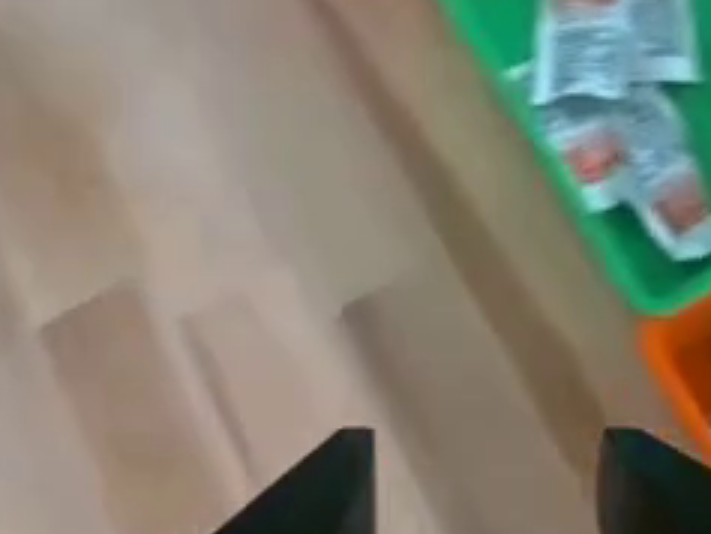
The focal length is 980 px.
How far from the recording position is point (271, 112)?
0.342 m

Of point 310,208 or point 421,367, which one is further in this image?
point 310,208

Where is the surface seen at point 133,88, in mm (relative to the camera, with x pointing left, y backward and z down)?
(78, -352, -63)

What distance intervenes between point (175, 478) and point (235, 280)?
6.7 cm

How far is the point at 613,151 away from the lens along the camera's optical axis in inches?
12.05

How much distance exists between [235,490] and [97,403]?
55mm

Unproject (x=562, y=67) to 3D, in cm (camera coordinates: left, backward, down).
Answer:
(-6.8, -31.8, -6.5)

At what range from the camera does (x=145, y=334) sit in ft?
1.070

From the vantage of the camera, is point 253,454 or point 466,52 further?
point 466,52

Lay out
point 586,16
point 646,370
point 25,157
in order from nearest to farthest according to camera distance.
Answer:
1. point 646,370
2. point 586,16
3. point 25,157

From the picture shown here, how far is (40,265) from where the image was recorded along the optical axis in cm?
33.9

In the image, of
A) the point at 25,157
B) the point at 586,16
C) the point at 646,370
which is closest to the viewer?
the point at 646,370

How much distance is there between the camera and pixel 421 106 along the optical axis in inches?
13.14

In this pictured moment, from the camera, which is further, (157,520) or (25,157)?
(25,157)

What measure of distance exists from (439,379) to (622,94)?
0.108m

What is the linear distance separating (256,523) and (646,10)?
282mm

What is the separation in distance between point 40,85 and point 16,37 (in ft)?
0.074

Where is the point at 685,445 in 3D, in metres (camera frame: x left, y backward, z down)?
(-0.100, -0.289, 0.054)

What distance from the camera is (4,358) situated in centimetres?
33.1

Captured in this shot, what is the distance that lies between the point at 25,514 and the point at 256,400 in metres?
0.083

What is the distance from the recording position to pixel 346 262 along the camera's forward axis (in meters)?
0.322

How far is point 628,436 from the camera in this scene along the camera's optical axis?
10.0 cm

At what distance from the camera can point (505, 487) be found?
29.5 cm
